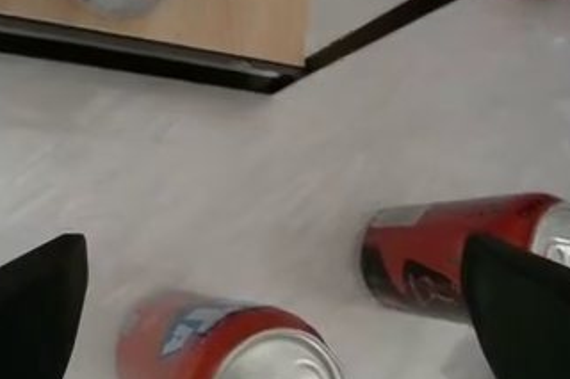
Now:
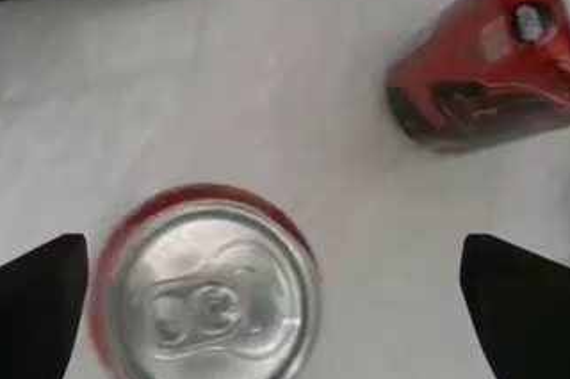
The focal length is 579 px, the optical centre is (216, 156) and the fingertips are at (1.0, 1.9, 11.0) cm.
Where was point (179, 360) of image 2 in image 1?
out of view
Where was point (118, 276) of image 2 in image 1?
[219, 376]
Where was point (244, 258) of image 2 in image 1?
[307, 377]
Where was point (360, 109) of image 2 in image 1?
[338, 251]
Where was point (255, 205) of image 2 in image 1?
[318, 338]
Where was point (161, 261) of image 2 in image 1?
[251, 369]
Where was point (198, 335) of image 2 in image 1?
out of view
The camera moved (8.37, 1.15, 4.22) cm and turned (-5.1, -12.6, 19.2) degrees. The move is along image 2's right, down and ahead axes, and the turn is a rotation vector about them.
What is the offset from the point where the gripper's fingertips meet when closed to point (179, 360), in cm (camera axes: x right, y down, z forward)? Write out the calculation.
In image 1: out of view, so can't triangulate
Depth by eye ≈ 13.6 cm
Right of the camera = (x − centre x) × depth ÷ focal length = (179 − 216) × 13.6 ÷ 579 = -0.9 cm
Down from the camera = (y − centre y) × depth ÷ focal length = (360 − 156) × 13.6 ÷ 579 = 4.8 cm
Offset = (right, down, depth) − fingertips = (-0.9, 4.8, 13.6) − (1.0, 1.9, 11.0) = (-1.9, 2.9, 2.6) cm
Would closing now pinch that exact spot? no
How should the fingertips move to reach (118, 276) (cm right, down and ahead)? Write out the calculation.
In image 1: (219, 376)
Lens distortion: small
Corrected for the turn = (219, 376) rotated by (5.1, 12.6, -19.2) degrees = (410, 292)
Disparity in x = 410 − 118 = 292 px
Pixels from centre = 410 − 216 = 194 px
Depth = (focal length × move right − pixels from centre × move ahead) ÷ disparity = (579 × 8.37 − 194 × 4.22) ÷ 292 = (4846.23 − 818.68) ÷ 292 = 4027.55 ÷ 292 = 13.8 cm
Right of the camera = (x − centre x) × depth ÷ focal length = (118 − 216) × 13.8 ÷ 579 = -2.3 cm
Down from the camera = (y − centre y) × depth ÷ focal length = (276 − 156) × 13.8 ÷ 579 = 2.9 cm
Offset = (right, down, depth) − fingertips = (-2.3, 2.9, 13.8) − (1.0, 1.9, 11.0) = (-3.3, 1.0, 2.8) cm
Would closing now pinch that exact spot? no
